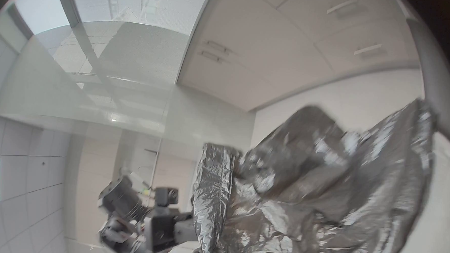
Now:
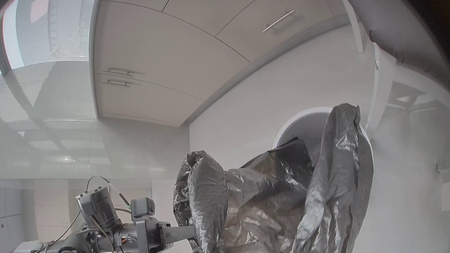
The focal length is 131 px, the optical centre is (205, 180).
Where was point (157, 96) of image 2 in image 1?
[241, 78]
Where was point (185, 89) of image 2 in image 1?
[269, 78]
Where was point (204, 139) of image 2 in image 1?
[270, 128]
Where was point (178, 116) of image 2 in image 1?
[251, 101]
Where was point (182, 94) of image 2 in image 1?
[265, 82]
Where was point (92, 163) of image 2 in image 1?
[164, 123]
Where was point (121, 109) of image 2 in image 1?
[201, 81]
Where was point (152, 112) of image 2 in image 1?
[228, 91]
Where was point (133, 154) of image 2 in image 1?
[202, 124]
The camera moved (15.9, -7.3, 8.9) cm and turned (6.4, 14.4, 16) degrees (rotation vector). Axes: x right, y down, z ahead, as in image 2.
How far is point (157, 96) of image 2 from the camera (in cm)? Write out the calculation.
Same point in image 1: (241, 78)
Lens distortion: too large to triangulate
Estimated depth ≈ 68.6 cm
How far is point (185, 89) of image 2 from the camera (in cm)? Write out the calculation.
Same point in image 1: (269, 78)
Lens distortion: too large to triangulate
Estimated depth ≈ 65.9 cm
